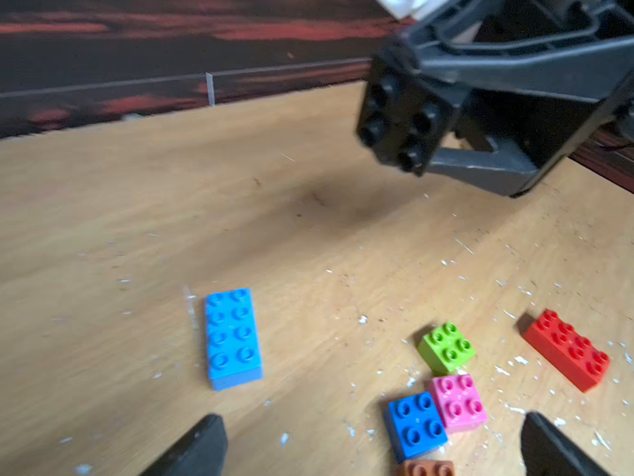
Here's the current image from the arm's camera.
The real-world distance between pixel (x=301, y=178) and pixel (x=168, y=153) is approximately 155 millimeters.
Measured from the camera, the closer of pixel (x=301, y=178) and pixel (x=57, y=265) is pixel (x=57, y=265).
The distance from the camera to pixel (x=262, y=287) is 283 millimeters.
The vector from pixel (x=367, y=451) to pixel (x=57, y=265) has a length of 274 millimeters.
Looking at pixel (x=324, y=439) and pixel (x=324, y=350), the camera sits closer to pixel (x=324, y=439).
